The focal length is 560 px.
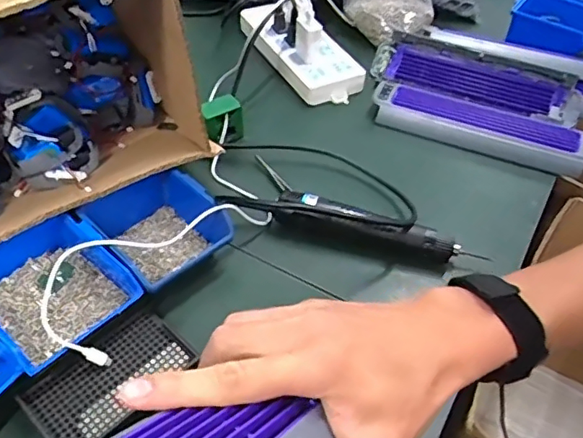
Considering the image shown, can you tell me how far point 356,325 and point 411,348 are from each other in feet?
0.109

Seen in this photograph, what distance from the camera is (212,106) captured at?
712 millimetres

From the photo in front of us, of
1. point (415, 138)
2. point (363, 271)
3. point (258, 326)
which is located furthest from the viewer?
point (415, 138)

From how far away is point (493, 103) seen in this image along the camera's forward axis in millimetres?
804

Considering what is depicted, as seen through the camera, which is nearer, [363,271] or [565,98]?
[363,271]

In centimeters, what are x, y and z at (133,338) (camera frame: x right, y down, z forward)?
(-14.8, 11.2, 52.3)

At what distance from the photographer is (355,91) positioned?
2.704ft

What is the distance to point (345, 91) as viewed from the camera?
0.809 meters

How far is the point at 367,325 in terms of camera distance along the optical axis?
295mm

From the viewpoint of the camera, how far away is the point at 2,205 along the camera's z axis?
584 mm

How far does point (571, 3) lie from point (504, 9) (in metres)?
0.109

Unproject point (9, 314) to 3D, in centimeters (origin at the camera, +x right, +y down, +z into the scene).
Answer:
(-26.1, 8.8, 52.2)

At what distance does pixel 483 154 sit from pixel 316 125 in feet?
0.772

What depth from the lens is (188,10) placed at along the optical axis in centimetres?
93.6

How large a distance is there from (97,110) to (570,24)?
74.4cm

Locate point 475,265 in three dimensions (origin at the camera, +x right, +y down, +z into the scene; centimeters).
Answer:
(20.3, 5.1, 60.8)

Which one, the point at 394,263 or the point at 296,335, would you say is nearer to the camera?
the point at 296,335

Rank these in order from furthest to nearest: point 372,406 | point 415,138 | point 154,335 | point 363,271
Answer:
1. point 415,138
2. point 363,271
3. point 154,335
4. point 372,406

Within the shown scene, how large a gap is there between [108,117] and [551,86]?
1.994 feet

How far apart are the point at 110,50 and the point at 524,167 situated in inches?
20.96

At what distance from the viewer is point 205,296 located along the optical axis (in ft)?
1.853

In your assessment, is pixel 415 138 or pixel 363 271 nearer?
pixel 363 271

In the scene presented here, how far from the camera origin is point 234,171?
706 mm
